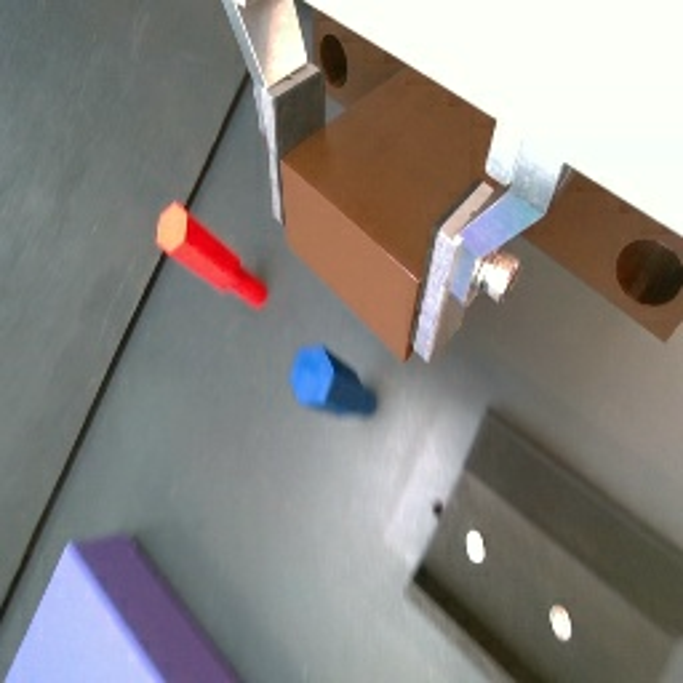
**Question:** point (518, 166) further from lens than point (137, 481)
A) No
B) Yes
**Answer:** A

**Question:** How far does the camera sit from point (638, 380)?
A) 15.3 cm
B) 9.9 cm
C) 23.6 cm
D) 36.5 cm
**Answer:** C

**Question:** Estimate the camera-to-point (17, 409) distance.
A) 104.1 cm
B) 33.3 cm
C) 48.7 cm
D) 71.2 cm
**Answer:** B

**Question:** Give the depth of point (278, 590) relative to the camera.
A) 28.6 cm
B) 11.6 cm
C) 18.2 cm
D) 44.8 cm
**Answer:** A

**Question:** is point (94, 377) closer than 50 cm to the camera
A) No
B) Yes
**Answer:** B

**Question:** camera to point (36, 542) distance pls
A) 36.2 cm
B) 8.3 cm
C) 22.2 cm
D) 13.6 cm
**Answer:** A

